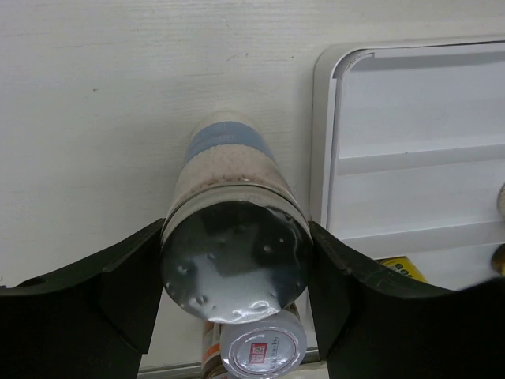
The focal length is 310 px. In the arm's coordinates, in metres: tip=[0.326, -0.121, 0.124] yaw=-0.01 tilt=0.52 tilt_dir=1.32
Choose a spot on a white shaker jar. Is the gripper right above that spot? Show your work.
White shaker jar: at (234, 260)
Going straight down, the gripper lands at: (235, 227)
Offset right in the image ≈ -0.003 m
Offset up in the image ≈ 0.007 m, after correcting for the viewing angle (in raw pixels, the point is below the landing spot)
Image right, in the arm's axes = (cos(yaw), sin(yaw)) = (cos(-0.01), sin(-0.01)) = (1.000, -0.010)
Image up, in the arm's axes = (-sin(yaw), cos(yaw)) = (0.010, 1.000)
Move = offset right · image right + offset up · image up = -0.003 · (1.000, -0.010) + 0.007 · (0.010, 1.000) = (-0.003, 0.007) m
Target = tip + move = (0.326, -0.121) + (-0.003, 0.007) = (0.323, -0.114) m
Length of the move = √((-0.003)² + 0.007²) = 0.008 m
Lined up (within 0.02 m)? 0.008 < 0.02, so yes
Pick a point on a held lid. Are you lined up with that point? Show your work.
Held lid: at (260, 349)
Going straight down, the gripper lands at: (235, 227)
Offset right in the image ≈ 0.018 m
Offset up in the image ≈ -0.106 m
Image right, in the arm's axes = (cos(yaw), sin(yaw)) = (cos(-0.01), sin(-0.01)) = (1.000, -0.010)
Image up, in the arm's axes = (-sin(yaw), cos(yaw)) = (0.010, 1.000)
Move = offset right · image right + offset up · image up = 0.018 · (1.000, -0.010) + (-0.106) · (0.010, 1.000) = (0.017, -0.106) m
Target = tip + move = (0.326, -0.121) + (0.017, -0.106) = (0.343, -0.227) m
Length of the move = √(0.017² + (-0.106)²) = 0.107 m
Lined up (within 0.02 m)? 0.107 ≥ 0.02, so no
